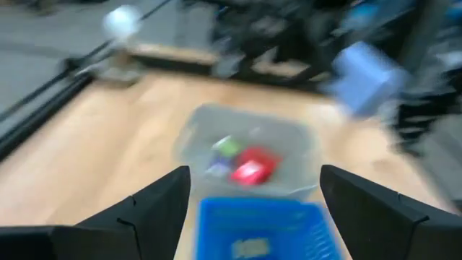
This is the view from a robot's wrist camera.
In the real world, the longest dimension of the white bin at (x=217, y=122) is about two hundred ten millimetres.
From the lens, the white bin at (x=217, y=122) is about three hundred ninety millimetres away.
